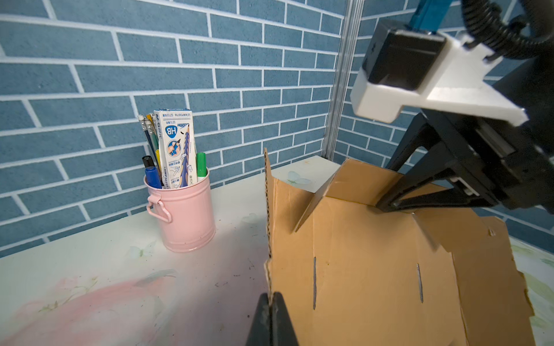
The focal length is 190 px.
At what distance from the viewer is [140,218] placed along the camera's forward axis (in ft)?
1.323

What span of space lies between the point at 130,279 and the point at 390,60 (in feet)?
1.259

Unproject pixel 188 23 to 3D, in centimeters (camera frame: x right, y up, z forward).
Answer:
(-14.6, 28.1, 35.2)

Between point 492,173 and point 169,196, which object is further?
point 169,196

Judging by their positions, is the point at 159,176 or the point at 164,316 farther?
the point at 159,176

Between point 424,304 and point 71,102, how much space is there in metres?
0.548

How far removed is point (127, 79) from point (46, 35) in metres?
0.092

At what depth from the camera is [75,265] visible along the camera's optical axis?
0.309 metres

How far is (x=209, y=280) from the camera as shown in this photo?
294mm

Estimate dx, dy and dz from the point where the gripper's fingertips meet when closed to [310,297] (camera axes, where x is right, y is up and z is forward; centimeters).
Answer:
(3.6, -3.6, 7.2)

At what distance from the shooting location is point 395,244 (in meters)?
0.224

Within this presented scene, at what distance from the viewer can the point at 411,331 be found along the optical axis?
20.1 cm

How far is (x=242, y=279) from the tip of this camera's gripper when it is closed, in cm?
22.1

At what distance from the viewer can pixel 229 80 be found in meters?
0.437

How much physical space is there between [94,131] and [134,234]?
18.2 cm

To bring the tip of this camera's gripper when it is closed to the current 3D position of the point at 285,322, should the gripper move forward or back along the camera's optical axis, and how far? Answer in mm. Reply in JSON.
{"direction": "back", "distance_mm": 21}

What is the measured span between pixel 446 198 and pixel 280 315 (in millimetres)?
184

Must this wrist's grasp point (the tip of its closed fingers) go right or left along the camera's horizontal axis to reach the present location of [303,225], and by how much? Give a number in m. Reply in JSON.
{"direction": "right", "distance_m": 0.032}

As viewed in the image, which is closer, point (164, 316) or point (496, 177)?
point (496, 177)

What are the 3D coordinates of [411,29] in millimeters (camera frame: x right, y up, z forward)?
(75, 78, 102)

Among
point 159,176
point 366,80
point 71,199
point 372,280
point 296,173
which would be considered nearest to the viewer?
point 366,80

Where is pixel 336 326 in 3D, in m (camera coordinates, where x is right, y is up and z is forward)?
(0.059, -0.112, 0.170)

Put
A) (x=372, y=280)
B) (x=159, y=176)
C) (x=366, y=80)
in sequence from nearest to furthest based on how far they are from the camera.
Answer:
(x=366, y=80)
(x=372, y=280)
(x=159, y=176)

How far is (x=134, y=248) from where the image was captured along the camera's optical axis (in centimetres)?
34.1

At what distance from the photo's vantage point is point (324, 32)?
552 mm

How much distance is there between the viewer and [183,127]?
0.292m

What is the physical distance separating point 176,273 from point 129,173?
222 mm
